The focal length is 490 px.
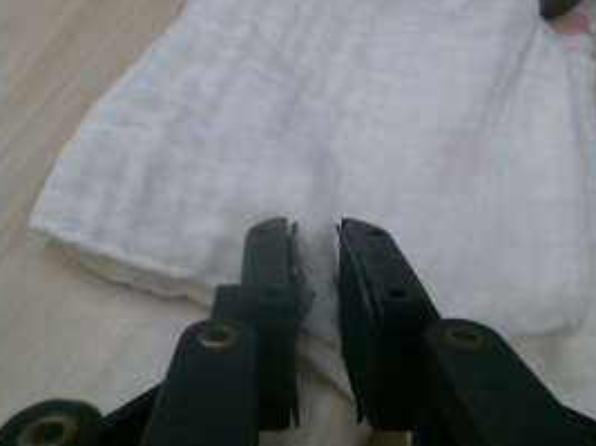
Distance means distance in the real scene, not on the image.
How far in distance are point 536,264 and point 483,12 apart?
0.322 ft

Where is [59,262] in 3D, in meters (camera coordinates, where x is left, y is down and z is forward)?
(0.056, 0.009, 0.111)

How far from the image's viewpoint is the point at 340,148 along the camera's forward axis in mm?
126

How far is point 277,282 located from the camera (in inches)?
3.08

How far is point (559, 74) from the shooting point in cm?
15.2

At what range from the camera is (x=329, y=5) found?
16.4cm

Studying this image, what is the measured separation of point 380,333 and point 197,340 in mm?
28

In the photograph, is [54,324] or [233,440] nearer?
[233,440]

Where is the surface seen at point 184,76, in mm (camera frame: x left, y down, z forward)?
(30, -39, 127)

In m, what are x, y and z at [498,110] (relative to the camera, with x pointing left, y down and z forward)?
(-0.056, -0.032, 0.140)

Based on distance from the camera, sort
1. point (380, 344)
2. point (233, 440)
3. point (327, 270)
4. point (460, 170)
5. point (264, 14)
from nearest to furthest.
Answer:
point (233, 440) → point (380, 344) → point (327, 270) → point (460, 170) → point (264, 14)

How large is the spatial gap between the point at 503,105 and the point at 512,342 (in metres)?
0.073

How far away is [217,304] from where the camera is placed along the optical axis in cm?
7.9

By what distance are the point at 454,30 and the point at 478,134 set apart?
0.049 metres

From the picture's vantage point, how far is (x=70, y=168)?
0.099 meters

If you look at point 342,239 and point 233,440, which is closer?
point 233,440

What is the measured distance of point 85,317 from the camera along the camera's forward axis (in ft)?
0.350

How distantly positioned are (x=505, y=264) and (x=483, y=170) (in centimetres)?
3.0

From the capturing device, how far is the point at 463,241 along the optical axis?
10.9 centimetres

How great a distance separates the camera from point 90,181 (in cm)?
9.9

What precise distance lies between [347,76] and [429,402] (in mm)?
101

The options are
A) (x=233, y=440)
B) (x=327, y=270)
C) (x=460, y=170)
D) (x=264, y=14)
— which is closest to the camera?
(x=233, y=440)

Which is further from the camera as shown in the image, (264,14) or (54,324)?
(264,14)
